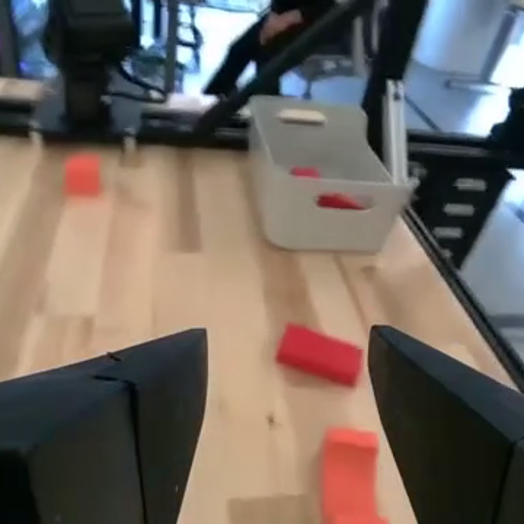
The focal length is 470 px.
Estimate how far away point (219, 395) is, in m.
0.325
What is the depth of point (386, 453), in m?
0.310
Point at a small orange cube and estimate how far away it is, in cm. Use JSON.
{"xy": [79, 173], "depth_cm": 48.5}
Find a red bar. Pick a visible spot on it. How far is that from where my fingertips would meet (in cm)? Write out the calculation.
Where the fingertips would meet: at (288, 348), depth ≈ 11.0 cm
Red bar: at (318, 354), depth ≈ 34.9 cm
Forward = object depth − fingertip depth = 34.9 − 11.0 = 23.9 cm
Right of the fingertips ≈ 4.4 cm
Down from the fingertips ≈ 4.6 cm
Distance = √(forward² + right² + down²) = √(23.9² + 4.4² + 4.6²) = 24.7 cm
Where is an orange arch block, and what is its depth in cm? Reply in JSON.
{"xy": [351, 459], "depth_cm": 27.8}
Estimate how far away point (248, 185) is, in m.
0.555
